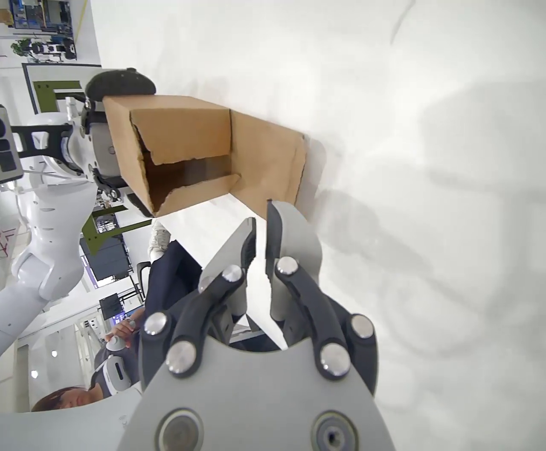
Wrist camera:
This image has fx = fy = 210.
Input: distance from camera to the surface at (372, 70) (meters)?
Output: ~0.088 m
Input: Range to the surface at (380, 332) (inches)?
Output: ~5.2 in
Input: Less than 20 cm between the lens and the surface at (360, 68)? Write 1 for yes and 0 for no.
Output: 1
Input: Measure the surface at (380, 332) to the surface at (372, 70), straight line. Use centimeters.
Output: ~15.6 cm
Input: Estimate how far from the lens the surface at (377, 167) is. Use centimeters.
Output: ~10.1 cm
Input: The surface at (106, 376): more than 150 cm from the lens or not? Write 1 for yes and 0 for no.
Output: 0
